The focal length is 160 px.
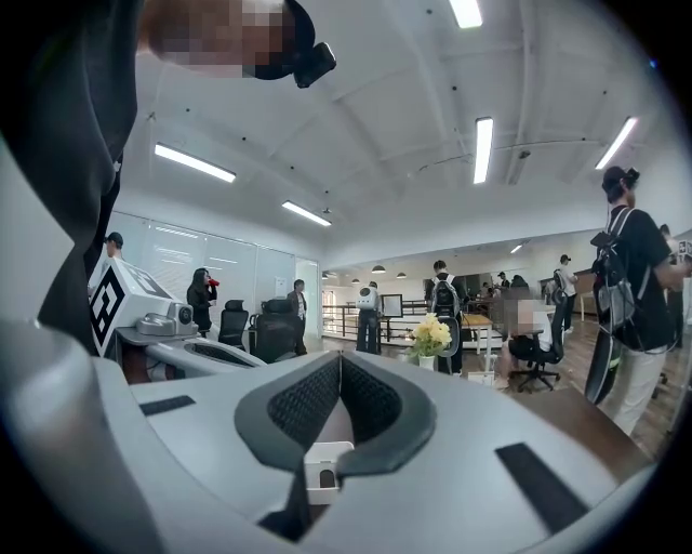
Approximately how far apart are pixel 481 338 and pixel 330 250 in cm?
433.7

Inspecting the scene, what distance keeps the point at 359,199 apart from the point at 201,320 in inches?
156.68

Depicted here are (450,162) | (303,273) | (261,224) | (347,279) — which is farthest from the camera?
(347,279)

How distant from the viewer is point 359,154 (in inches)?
101.00

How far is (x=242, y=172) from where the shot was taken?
2552 mm

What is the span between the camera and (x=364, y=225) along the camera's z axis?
13.781 feet

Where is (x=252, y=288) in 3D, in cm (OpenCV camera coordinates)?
(-197.0, 35.4, 320.5)

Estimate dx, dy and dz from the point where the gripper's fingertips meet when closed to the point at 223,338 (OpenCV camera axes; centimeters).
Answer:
(-161.3, 83.3, 168.7)

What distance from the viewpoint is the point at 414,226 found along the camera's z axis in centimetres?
348.8

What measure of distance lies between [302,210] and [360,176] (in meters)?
1.425

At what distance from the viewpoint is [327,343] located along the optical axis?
3.942 m

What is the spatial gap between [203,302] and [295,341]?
1495mm

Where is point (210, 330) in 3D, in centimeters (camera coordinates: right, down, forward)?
(-203.6, 89.2, 198.1)

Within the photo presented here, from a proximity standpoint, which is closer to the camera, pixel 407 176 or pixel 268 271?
pixel 407 176

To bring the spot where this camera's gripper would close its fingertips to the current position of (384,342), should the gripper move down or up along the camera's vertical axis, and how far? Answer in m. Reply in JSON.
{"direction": "down", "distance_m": 1.608}

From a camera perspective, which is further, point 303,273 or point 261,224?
point 303,273

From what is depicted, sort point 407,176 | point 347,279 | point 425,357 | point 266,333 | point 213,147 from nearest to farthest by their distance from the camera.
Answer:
point 425,357, point 266,333, point 213,147, point 407,176, point 347,279

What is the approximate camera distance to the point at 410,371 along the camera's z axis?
73mm

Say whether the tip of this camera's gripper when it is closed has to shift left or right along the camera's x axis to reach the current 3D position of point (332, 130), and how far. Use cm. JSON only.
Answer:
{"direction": "left", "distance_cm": 18.4}

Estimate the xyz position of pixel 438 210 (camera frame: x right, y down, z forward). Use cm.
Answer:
(205.8, -134.8, 317.3)

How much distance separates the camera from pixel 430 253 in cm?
339.2

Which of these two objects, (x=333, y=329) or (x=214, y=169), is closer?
(x=214, y=169)

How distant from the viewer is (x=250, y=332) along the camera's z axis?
216.4 centimetres

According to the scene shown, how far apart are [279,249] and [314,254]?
3.836ft

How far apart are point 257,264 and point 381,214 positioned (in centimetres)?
317.6

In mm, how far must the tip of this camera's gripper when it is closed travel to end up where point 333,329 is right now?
4794

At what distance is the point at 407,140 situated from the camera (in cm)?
220.0
